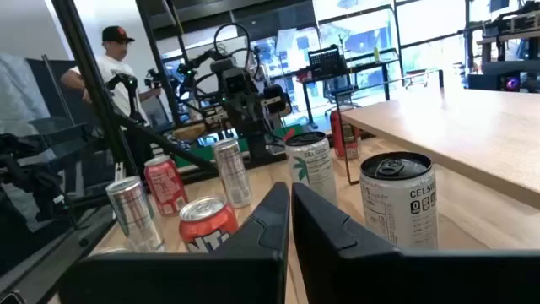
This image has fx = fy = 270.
**How far must I translate sideways so my jaws align with the red can at pixel (208,224)?**
left by 77mm

**Tell me whether the hand should shift up or down, as the wrist camera sees it, to point at the red can at pixel (208,224).**
down

**Given the gripper's current pointing direction, how far ahead of the fingertips is the red can at pixel (208,224)?**
162mm

